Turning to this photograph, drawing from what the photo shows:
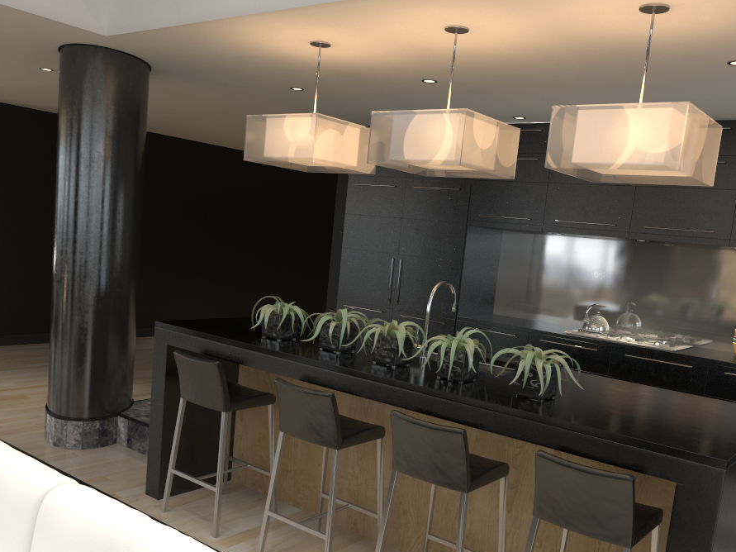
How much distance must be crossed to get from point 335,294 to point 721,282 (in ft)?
11.7

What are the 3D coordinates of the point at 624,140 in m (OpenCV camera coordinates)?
(1.01, -0.53, 2.93)

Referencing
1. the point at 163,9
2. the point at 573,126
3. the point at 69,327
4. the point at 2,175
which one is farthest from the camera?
the point at 2,175

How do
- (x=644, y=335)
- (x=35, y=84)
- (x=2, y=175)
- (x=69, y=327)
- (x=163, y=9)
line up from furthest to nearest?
(x=2, y=175)
(x=35, y=84)
(x=644, y=335)
(x=69, y=327)
(x=163, y=9)

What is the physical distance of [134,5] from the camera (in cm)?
442

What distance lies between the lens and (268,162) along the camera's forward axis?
14.5 ft

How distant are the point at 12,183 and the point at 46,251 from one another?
86 centimetres

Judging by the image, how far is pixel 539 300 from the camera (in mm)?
6864

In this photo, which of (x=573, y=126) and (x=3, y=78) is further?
(x=3, y=78)

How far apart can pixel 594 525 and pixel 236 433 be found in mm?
2692

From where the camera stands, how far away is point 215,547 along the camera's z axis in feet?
12.2

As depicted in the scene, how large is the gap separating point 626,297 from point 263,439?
3543 mm

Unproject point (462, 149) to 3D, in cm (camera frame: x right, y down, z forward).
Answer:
(43, -57, 338)

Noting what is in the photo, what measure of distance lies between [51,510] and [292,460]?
225 cm

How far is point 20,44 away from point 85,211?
1.23 m

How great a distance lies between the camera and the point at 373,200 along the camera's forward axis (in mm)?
7205

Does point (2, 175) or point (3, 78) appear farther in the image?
point (2, 175)

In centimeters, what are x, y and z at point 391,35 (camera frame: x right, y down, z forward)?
(12, -126, 395)

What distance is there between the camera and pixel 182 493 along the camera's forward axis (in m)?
4.41

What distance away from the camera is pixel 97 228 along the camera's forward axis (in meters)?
4.98

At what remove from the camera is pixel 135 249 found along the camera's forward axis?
5.35 m

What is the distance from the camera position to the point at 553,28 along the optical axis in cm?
356

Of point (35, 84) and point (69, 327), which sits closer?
point (69, 327)
